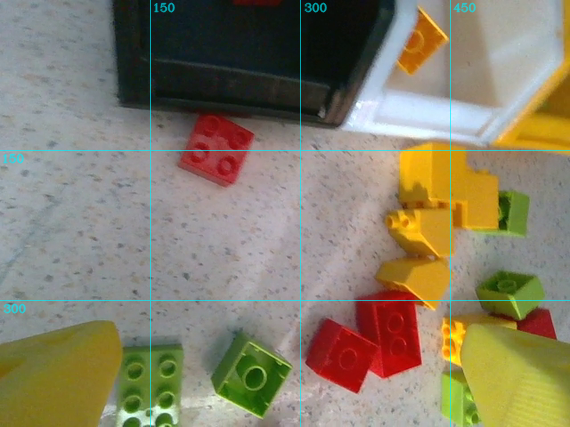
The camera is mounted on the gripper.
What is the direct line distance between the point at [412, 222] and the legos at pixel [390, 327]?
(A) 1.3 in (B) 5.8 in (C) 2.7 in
C
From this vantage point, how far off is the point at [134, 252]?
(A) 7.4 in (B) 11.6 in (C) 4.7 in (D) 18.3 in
A
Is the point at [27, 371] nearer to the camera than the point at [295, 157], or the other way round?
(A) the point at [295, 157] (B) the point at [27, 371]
B
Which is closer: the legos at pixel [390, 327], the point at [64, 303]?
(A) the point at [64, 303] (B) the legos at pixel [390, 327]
A
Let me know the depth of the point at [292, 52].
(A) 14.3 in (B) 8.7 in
B
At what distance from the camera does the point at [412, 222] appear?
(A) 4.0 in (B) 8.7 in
B
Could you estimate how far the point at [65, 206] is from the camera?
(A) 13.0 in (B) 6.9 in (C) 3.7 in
B
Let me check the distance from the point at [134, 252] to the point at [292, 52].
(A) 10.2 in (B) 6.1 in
B
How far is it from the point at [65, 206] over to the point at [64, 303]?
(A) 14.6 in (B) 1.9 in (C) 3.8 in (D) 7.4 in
B
